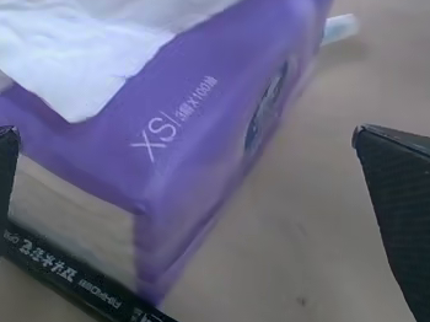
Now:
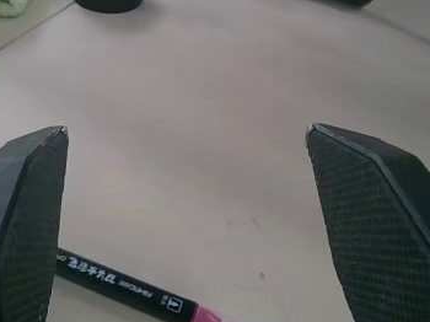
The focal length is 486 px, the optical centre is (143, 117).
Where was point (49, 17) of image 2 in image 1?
out of view
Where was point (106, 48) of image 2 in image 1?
hidden
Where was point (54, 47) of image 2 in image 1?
hidden
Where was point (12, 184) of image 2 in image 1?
on the gripper
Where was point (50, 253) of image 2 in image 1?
on the gripper
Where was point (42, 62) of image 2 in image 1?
hidden
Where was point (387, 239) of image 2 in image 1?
on the gripper
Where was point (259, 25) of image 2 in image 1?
out of view
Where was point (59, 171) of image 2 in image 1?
on the gripper
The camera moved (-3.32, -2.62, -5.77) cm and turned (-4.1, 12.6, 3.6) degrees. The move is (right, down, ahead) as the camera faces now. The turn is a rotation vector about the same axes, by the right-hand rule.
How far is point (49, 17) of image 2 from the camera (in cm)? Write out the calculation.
Same point in image 1: out of view, so can't triangulate
Depth by eye ≈ 30.9 cm
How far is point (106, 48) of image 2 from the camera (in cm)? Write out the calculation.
Same point in image 1: hidden, so can't triangulate
Depth by eye ≈ 29.2 cm
